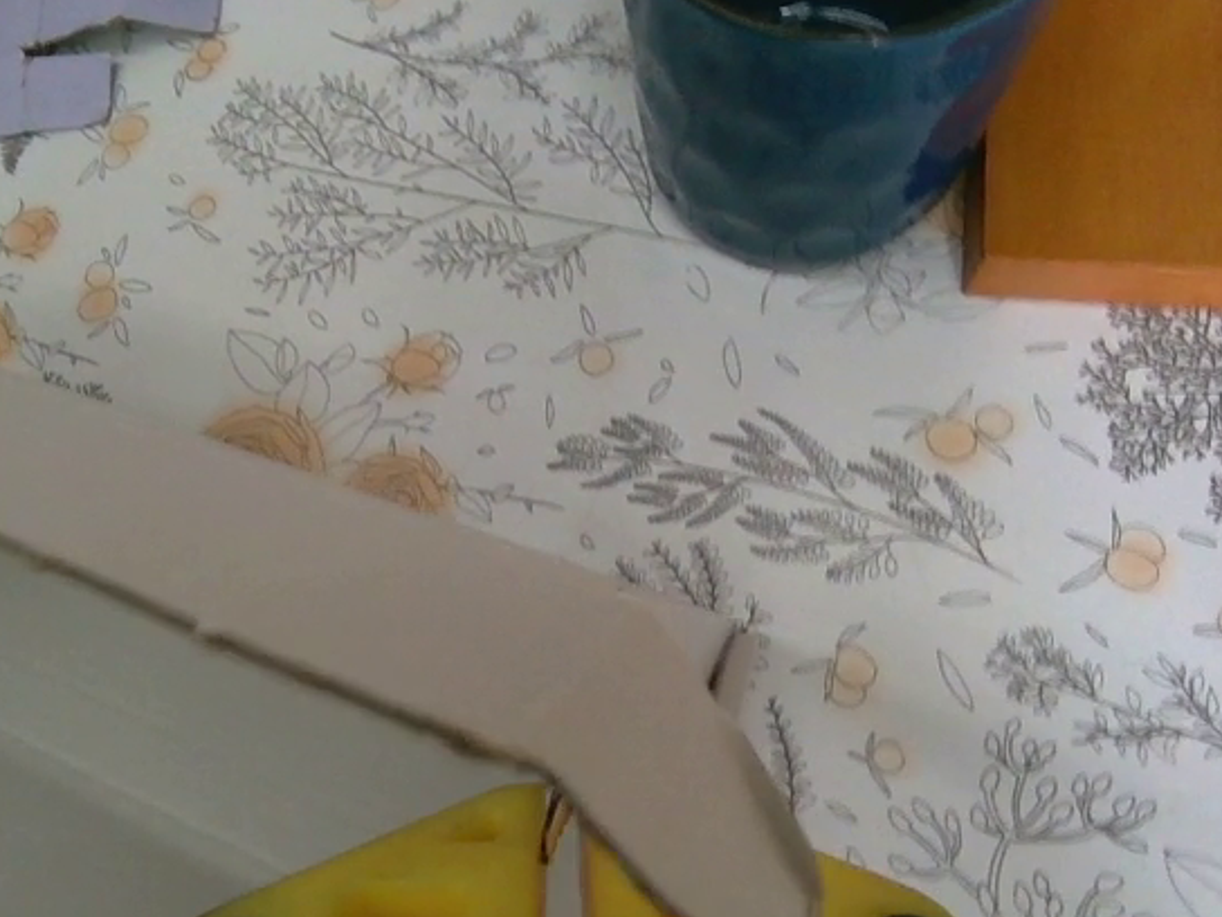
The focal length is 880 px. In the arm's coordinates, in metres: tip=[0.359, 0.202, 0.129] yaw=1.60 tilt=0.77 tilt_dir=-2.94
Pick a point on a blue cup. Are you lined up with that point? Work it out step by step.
Blue cup: pixel (816, 88)
Going straight down, the gripper lands at: (639, 801)
Error right in the image ≈ 0.043 m
Error up in the image ≈ 0.123 m
Image right, in the arm's axes = (cos(yaw), sin(yaw)) = (cos(1.60), sin(1.60)) = (-0.029, 1.000)
Image up, in the arm's axes = (-sin(yaw), cos(yaw)) = (-1.000, -0.029)
Move = error right × image right + error up × image up = 0.043 × (-0.029, 1.000) + 0.123 × (-1.000, -0.029) = (-0.124, 0.039) m
Target = tip + move = (0.359, 0.202) + (-0.124, 0.039) = (0.235, 0.241) m
Length of the move = √((-0.124)² + 0.039²) = 0.130 m
Lined up (within 0.02 m)? 0.130 ≥ 0.02, so no
